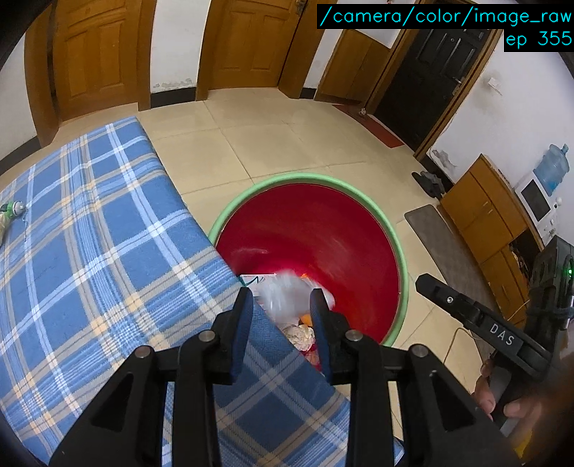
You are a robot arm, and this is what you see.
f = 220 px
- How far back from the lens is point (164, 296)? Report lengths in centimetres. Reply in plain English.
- Maybe 14.0 cm.
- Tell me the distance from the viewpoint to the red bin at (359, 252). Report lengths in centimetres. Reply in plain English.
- It's roughly 32.3 cm from the lens.
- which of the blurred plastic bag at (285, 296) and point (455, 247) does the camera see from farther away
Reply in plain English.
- It would be point (455, 247).
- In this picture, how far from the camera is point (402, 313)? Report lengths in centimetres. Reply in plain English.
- Maybe 21.4 cm.
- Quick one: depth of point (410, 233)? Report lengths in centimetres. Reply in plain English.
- That's 113.1 cm.
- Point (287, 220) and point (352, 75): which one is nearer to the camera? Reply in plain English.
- I'd say point (287, 220).
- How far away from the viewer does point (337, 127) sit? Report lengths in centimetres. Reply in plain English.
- About 164.2 cm from the camera.
